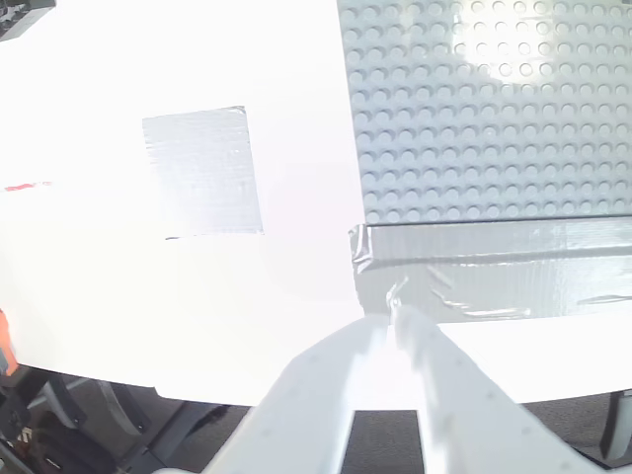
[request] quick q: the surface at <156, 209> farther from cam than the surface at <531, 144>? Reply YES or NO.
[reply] YES
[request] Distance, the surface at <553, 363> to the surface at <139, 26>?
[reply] roughly 0.245 m
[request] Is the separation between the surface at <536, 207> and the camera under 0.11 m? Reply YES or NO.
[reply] NO
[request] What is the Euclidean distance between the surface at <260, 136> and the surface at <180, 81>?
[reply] roughly 0.043 m
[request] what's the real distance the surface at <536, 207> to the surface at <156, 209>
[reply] roughly 0.167 m
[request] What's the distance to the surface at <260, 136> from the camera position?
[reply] roughly 0.215 m
